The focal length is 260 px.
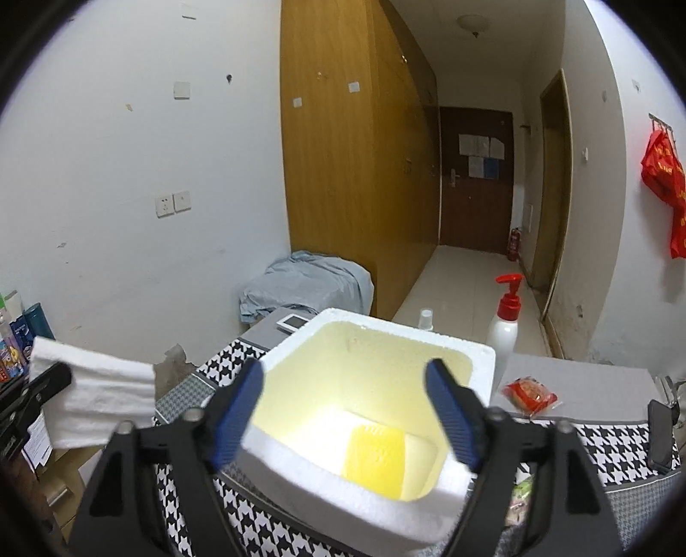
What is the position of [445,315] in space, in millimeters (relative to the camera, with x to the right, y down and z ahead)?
(808, 190, 1968)

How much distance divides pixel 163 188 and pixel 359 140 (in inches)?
37.91

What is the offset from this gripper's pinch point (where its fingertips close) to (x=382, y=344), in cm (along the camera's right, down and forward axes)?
(3.6, 1.4, 11.8)

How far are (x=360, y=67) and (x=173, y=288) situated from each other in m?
1.42

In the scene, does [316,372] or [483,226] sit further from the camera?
[483,226]

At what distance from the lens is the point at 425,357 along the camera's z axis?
225 millimetres

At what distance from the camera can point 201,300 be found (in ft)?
3.70

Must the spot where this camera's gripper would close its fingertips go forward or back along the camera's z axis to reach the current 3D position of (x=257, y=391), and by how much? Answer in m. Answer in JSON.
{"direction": "back", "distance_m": 0.030}

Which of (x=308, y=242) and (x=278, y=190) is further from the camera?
(x=308, y=242)

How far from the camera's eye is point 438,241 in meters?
3.66

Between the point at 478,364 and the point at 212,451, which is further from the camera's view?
the point at 478,364

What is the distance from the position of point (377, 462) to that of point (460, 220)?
372.9 cm

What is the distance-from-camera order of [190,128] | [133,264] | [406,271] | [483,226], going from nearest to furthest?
[133,264] < [190,128] < [406,271] < [483,226]

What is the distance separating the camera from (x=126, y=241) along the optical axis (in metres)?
0.74

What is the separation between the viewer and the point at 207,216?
3.506 feet

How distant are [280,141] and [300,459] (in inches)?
64.49

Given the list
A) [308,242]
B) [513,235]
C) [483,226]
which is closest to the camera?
[308,242]

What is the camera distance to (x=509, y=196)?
2900mm

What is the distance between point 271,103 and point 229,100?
1.043 feet

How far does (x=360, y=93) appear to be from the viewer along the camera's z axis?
1.06 meters

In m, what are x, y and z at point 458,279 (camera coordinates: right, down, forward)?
(1.210, -0.135, 2.582)

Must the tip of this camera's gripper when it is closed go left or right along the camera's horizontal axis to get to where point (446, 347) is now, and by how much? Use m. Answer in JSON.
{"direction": "right", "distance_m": 0.088}

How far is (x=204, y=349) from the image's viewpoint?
3.861ft

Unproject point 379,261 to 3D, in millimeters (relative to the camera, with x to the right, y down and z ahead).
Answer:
(204, -177, 1494)

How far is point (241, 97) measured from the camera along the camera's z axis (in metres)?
1.02

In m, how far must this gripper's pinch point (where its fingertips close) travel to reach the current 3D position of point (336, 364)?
0.15

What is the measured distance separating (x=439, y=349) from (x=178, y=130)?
123.1cm
